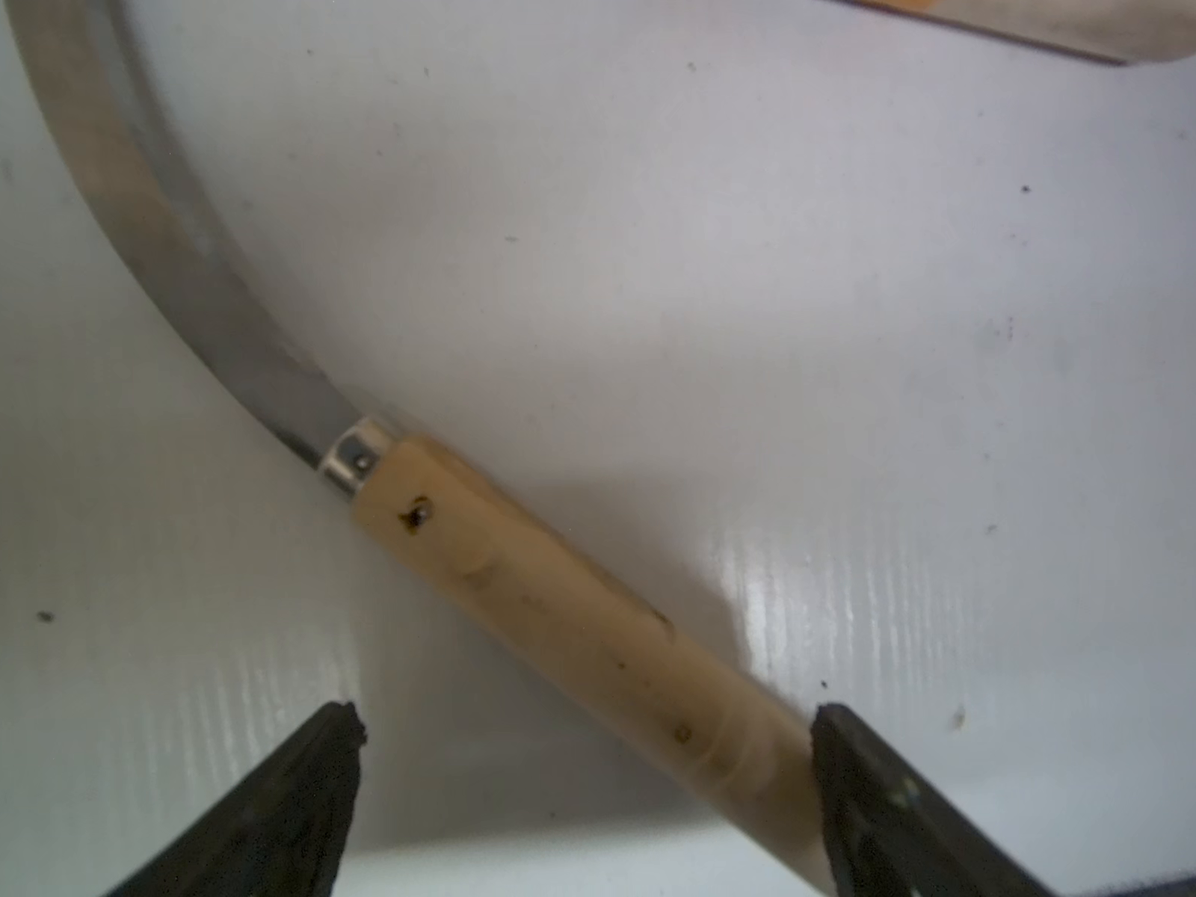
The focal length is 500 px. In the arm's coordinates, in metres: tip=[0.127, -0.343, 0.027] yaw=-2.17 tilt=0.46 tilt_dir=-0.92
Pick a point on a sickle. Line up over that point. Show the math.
Sickle: pixel (685, 708)
Where the gripper would land: (574, 686)
Error right in the image ≈ 0.017 m
Error up in the image ≈ 0.005 m, after correcting for the viewing angle (in raw pixels, the point is below the landing spot)
Image right, in the arm's axes = (cos(yaw), sin(yaw)) = (cos(-2.17), sin(-2.17)) = (-0.564, -0.826)
Image up, in the arm's axes = (-sin(yaw), cos(yaw)) = (0.826, -0.564)
Move = error right * image right + error up * image up = 0.017 * (-0.564, -0.826) + 0.005 * (0.826, -0.564) = (-0.005, -0.017) m
New position = tip + move = (0.127, -0.343) + (-0.005, -0.017) = (0.122, -0.360) m
Length of the move = sqrt((-0.005)^2 + (-0.017)^2) = 0.018 m
Lined up before the move (within 0.02 m)? 0.018 < 0.02, so yes
